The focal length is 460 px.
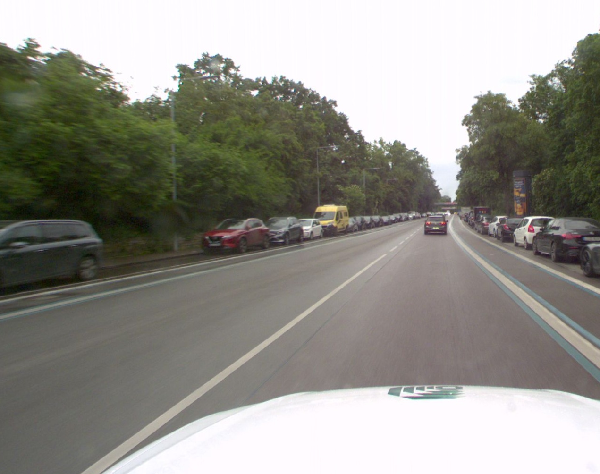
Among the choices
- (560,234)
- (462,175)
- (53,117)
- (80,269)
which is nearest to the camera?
(560,234)

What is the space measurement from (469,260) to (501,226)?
1146 cm

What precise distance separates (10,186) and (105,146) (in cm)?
307

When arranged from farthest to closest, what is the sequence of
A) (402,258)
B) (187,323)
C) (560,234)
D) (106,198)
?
(106,198), (402,258), (560,234), (187,323)

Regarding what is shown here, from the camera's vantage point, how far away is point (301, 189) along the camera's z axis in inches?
1612

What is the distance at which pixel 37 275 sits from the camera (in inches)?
503

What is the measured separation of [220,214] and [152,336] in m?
25.7

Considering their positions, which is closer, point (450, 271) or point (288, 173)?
point (450, 271)

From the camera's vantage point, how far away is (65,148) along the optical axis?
19672 mm

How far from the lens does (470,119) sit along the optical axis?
40.6 m

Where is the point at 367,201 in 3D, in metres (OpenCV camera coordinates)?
(10.27, -5.17, 67.34)

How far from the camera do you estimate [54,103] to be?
692 inches

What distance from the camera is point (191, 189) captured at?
976 inches

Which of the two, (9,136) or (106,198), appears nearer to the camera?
(9,136)

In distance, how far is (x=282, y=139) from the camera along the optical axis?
38.9 meters

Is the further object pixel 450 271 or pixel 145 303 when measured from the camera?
pixel 450 271

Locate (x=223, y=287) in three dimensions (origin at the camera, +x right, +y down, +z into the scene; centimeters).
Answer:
(-152, 109, 1098)

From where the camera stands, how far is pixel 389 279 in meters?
10.6

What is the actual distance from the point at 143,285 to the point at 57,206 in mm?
10218

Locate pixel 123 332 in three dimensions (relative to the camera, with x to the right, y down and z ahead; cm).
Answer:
(-226, 127, 720)

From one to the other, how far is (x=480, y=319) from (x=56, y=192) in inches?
711

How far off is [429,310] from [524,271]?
18.5ft

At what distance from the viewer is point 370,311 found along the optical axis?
7320 millimetres
